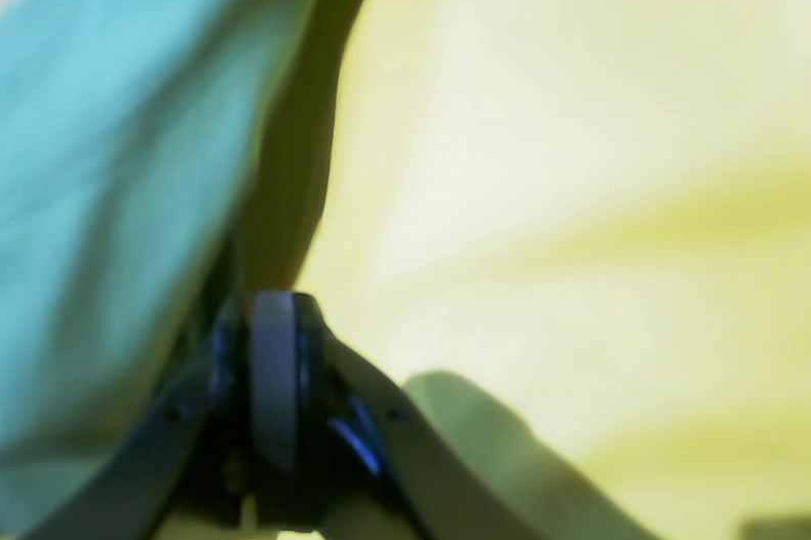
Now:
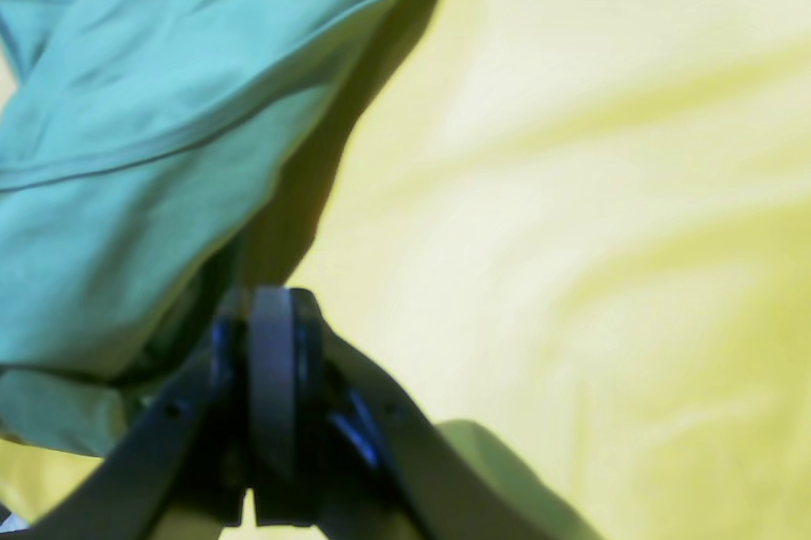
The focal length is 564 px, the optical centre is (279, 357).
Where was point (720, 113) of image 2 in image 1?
out of view
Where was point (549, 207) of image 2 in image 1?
[590, 378]
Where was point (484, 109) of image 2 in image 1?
[522, 220]
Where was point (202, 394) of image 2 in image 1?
on the gripper
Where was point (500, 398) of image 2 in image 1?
out of view
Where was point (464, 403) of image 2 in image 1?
out of view
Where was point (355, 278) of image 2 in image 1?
hidden
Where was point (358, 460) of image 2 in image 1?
on the gripper
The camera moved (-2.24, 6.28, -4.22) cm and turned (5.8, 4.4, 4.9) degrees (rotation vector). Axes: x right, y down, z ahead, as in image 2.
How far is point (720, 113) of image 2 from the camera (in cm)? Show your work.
Match in image 1: out of view, so can't triangulate
Depth ≈ 16.7 cm
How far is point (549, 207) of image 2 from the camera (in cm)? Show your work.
Match in image 1: (590, 378)
Lens distortion: small
Without the rotation = (590, 378) rotated by (-5.8, -4.4, -4.9) degrees = (541, 410)
Parallax in y = 410 − 207 = 203 px
Pixels from centre = 410 − 357 = 53 px
Depth = (focal length × move down − pixels from centre × move ahead) ÷ parallax = (564 × 6.28 − 53 × (-4.22)) ÷ 203 = (3541.92 − (-223.66)) ÷ 203 = 3765.58 ÷ 203 = 18.5 cm
